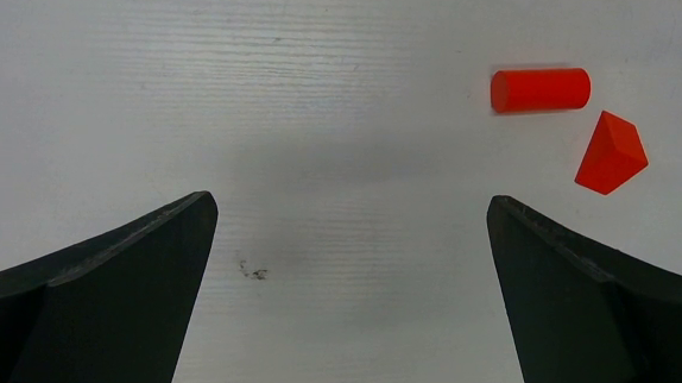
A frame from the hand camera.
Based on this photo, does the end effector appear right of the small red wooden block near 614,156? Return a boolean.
false
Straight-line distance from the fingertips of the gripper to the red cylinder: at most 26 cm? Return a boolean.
true
